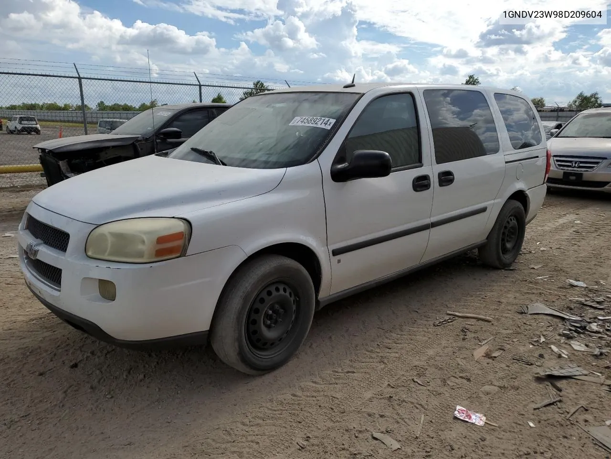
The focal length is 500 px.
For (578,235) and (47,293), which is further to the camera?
(578,235)

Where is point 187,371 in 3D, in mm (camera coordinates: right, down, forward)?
(-768, 927, 3240)

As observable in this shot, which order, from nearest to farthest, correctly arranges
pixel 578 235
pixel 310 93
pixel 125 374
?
pixel 125 374 → pixel 310 93 → pixel 578 235

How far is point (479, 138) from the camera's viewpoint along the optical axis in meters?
4.58

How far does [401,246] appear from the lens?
3.88m

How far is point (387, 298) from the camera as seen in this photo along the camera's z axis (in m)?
4.46

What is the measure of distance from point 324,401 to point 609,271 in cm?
396

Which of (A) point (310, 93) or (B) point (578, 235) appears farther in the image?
(B) point (578, 235)

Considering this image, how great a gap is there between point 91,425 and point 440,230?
2.95 meters

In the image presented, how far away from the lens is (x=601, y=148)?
9.60 metres

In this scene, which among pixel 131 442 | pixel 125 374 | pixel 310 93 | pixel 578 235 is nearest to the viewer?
pixel 131 442

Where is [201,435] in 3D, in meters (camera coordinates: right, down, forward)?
(-0.55, 1.09, 2.62)

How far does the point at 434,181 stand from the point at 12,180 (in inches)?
413

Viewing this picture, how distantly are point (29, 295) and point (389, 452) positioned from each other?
343 centimetres

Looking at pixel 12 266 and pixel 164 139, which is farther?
pixel 164 139

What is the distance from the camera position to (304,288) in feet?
10.6

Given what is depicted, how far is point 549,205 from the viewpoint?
9.20m

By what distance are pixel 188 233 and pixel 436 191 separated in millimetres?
2228

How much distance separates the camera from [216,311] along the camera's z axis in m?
2.87

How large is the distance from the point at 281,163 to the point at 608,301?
3.26 m

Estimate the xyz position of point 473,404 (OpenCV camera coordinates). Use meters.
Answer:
(0.98, 1.02, 2.89)

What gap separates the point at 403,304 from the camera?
4328 mm

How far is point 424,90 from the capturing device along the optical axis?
4137 mm
